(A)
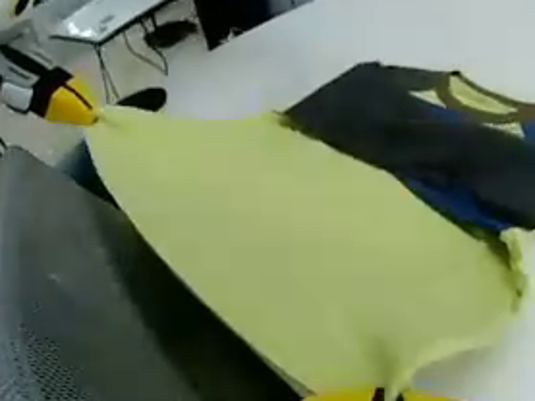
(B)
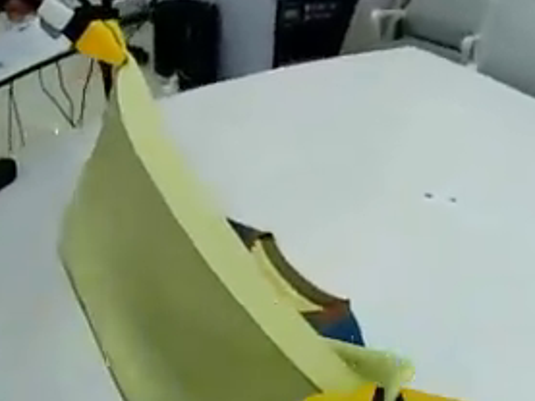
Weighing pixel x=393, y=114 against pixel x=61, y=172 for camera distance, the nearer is pixel x=61, y=172.
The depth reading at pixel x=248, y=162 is 56 centimetres.
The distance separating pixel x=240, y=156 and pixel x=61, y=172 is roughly 27 centimetres.
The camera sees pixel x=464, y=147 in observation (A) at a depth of 33 centimetres.
